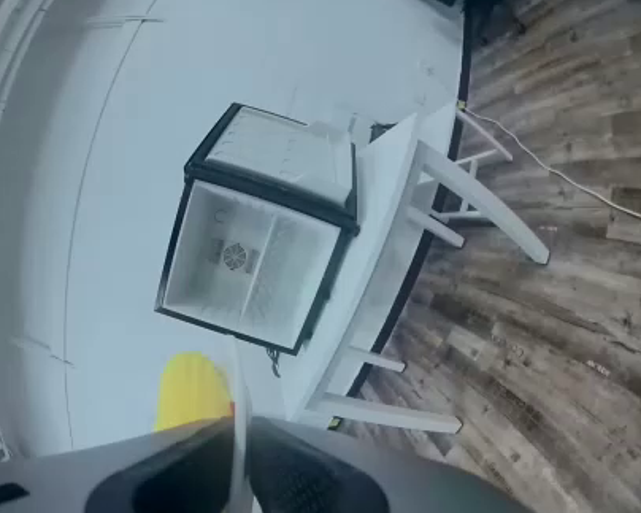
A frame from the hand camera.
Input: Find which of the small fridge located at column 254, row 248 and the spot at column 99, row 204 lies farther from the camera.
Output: the spot at column 99, row 204
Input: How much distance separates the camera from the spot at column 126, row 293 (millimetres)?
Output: 1089 mm
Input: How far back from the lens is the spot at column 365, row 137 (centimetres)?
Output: 129.1 cm
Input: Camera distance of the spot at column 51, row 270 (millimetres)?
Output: 924 mm
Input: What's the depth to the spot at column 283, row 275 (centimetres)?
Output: 86.0 cm
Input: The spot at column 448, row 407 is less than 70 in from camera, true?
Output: yes
